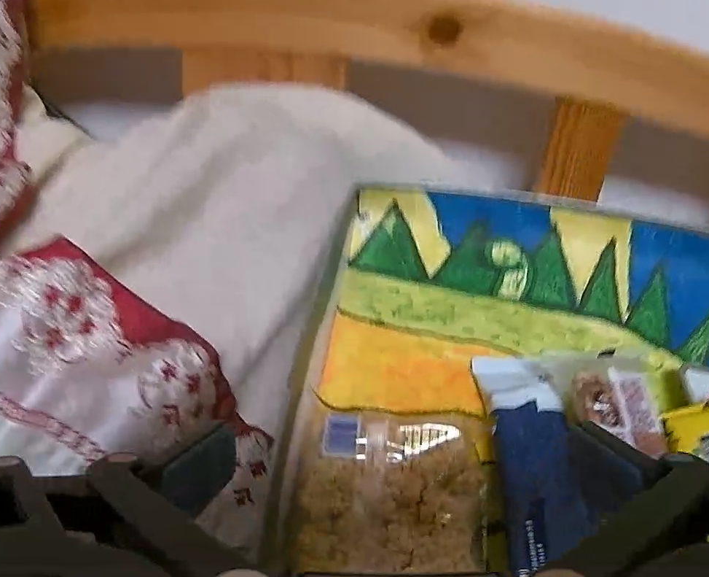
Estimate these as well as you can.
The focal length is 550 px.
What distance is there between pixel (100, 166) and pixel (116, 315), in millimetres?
106 millimetres
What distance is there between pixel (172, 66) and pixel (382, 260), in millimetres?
209 millimetres
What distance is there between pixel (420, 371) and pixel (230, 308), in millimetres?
98 millimetres
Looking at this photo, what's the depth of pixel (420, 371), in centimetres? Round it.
26 centimetres
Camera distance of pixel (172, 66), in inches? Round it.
14 inches
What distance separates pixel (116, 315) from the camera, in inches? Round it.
9 inches
